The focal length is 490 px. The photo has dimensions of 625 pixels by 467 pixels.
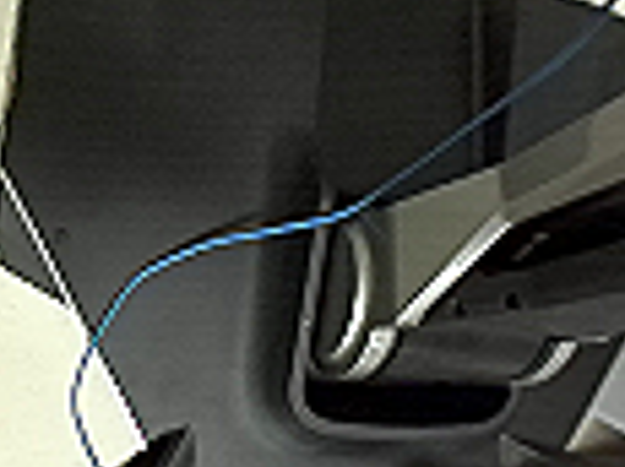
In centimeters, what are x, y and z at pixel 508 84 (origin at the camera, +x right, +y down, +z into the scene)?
(18.4, -14.2, 49.1)

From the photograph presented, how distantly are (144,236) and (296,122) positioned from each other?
0.498 feet

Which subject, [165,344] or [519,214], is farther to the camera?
[165,344]

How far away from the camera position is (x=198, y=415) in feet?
1.147

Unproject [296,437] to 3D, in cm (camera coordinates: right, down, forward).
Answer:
(-1.3, 15.2, 36.7)

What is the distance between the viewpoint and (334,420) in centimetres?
35.8

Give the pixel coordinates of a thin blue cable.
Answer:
(230, 241)

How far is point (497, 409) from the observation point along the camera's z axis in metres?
0.434

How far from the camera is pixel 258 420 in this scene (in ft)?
1.181

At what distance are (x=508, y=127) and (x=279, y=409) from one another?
0.339 meters

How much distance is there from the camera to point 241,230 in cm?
37.3

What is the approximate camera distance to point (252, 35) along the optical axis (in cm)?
39.4

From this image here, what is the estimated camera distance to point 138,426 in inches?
13.32

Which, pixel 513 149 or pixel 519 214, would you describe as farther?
pixel 513 149

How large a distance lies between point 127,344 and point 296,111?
22.3 cm

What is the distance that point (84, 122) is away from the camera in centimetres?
34.8

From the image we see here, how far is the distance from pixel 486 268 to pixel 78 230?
269 millimetres

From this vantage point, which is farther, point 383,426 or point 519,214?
point 383,426
